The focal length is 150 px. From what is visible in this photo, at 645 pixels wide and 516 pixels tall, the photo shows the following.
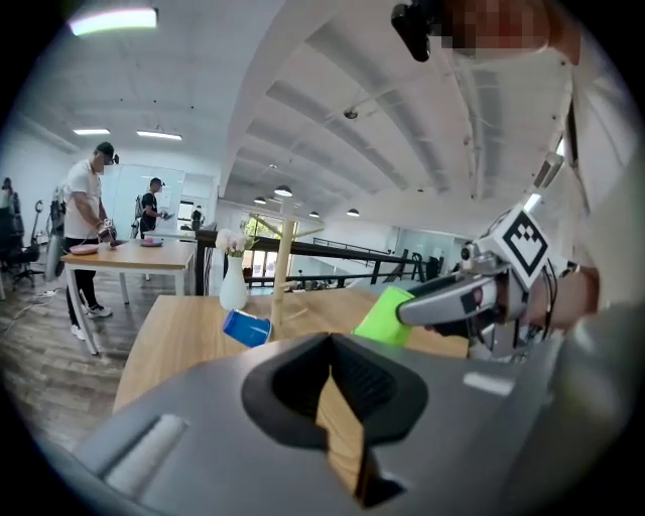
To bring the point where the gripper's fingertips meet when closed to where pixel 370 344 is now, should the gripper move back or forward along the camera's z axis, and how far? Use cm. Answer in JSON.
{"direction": "back", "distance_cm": 2.4}

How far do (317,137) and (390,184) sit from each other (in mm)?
3451

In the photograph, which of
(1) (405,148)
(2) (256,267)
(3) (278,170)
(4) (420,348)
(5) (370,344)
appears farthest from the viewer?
(2) (256,267)

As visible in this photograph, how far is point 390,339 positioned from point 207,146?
5.783 m

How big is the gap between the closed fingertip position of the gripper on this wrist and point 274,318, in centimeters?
22.8

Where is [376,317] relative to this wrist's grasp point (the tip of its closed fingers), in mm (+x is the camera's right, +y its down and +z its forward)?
(48, 16, 53)

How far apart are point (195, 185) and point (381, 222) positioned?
24.391 ft

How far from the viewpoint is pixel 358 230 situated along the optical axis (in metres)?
6.846

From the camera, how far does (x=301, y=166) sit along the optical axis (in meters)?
5.019

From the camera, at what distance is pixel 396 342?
142mm

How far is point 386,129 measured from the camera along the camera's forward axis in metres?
2.665

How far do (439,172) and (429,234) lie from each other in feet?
9.592

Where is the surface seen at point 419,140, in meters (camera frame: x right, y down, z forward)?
(1.990, -2.519, 2.486)

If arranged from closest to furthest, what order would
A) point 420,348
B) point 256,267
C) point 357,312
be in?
point 420,348, point 357,312, point 256,267

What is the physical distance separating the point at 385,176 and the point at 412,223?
201.7cm

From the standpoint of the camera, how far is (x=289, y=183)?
6.298 m

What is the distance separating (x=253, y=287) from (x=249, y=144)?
254.87 inches

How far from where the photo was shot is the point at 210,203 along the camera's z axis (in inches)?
157.13

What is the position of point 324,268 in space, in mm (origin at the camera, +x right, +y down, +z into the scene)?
(-178, 639, 8543)

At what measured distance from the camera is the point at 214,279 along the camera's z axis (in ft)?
7.038

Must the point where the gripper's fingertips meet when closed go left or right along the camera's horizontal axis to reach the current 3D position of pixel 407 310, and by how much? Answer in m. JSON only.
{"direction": "right", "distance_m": 0.074}

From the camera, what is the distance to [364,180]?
18.475 ft

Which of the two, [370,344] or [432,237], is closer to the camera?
[370,344]

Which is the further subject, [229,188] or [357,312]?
[229,188]

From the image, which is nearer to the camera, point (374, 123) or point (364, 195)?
point (374, 123)

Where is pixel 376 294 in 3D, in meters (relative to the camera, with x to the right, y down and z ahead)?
(0.353, 0.270, 1.045)

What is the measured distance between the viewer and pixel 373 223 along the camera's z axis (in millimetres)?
6394
